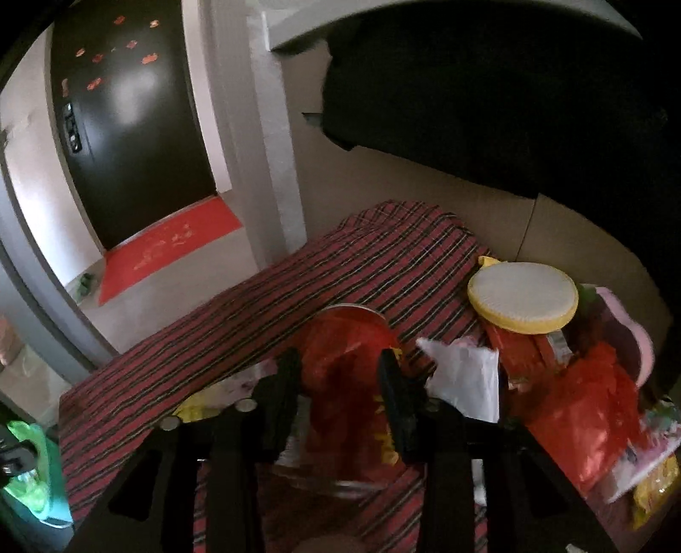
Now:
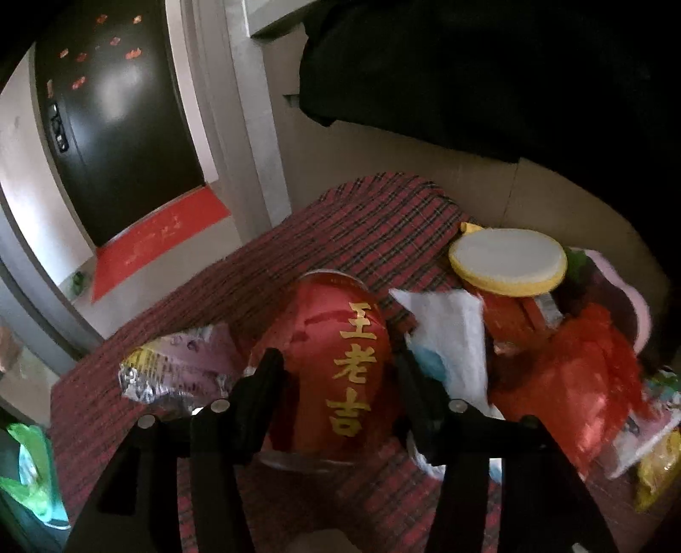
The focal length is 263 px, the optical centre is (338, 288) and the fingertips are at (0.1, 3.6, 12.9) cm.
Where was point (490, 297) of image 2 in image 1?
[505, 334]
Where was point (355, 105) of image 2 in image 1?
[377, 132]
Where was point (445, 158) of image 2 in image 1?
[464, 188]
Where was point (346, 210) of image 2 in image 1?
[367, 239]
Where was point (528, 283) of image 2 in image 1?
[541, 321]
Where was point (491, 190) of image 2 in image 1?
[508, 222]
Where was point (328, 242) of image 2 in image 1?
[350, 272]
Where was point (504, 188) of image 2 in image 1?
[521, 221]
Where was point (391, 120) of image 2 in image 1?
[412, 149]
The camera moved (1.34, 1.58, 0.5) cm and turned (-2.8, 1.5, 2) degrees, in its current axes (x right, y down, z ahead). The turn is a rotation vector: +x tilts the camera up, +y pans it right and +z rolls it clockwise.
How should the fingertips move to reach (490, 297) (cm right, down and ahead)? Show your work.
Match in image 1: (505, 334)
Lens distortion: too large to triangulate
Depth ≈ 17.1 cm
Right of the camera ≈ 11.3 cm
Down from the camera ≈ 0.7 cm
From the fingertips = (right, down, depth) - fingertips = (11.3, 0.7, 17.1) - (0.1, 3.6, 12.9) = (11.2, -2.9, 4.2) cm
Between the fingers? no
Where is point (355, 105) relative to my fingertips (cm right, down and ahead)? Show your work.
Match in image 1: (377, 132)
Lens distortion: too large to triangulate
Depth ≈ 23.8 cm
Right of the camera ≈ 1.9 cm
Down from the camera ≈ -20.2 cm
From the fingertips = (right, down, depth) - fingertips = (1.9, -20.2, 23.8) - (0.1, 3.6, 12.9) = (1.8, -23.8, 10.9) cm
Between the fingers? no
